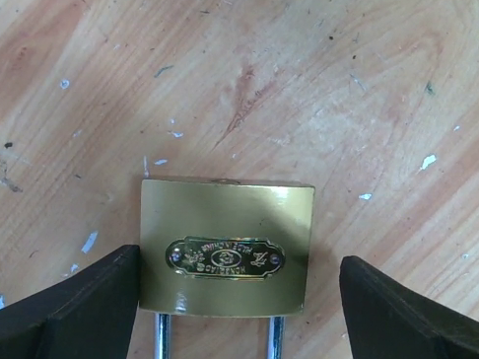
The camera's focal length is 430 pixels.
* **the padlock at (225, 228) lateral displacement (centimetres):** 0.5 to the left
